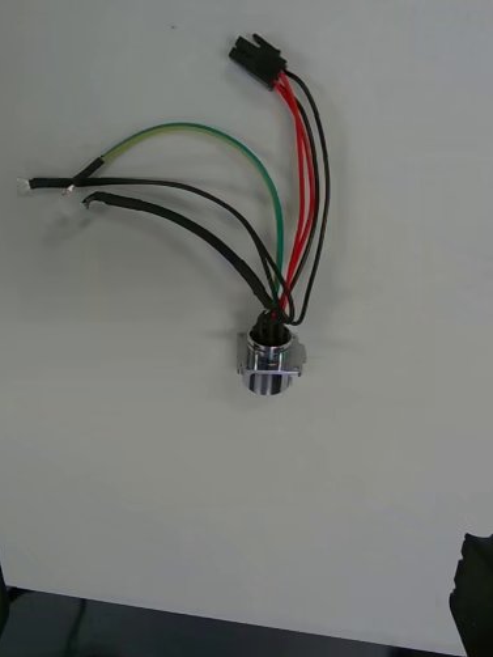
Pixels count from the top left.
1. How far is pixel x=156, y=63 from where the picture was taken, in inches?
9.6 in
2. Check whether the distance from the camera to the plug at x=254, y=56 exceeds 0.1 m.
yes
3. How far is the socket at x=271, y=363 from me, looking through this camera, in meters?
0.249 m
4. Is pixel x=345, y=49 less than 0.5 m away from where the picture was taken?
yes
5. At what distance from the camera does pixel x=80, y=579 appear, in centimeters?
31.4 cm
